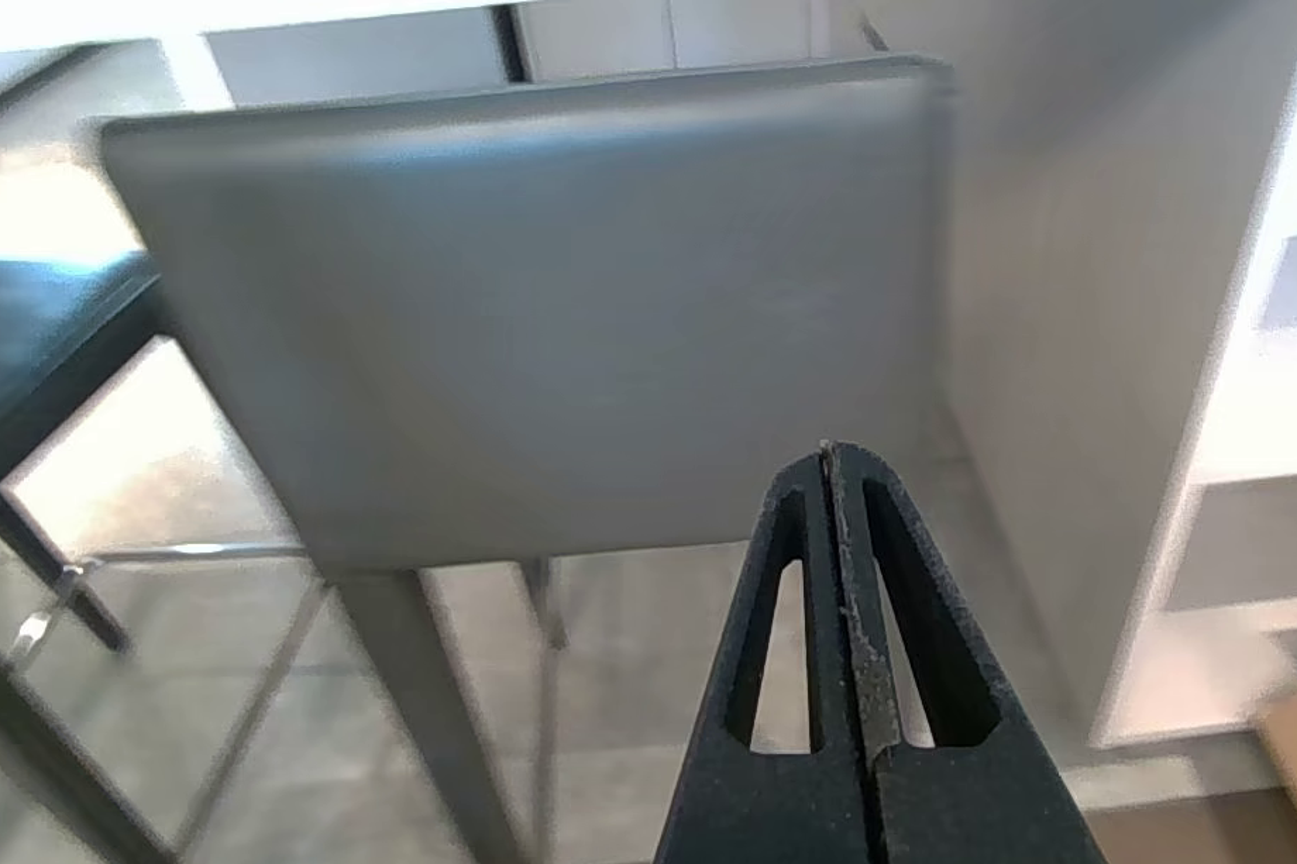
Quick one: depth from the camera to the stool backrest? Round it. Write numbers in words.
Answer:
Forty-two centimetres.
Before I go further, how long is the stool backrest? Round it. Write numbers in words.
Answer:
Thirty-six centimetres.
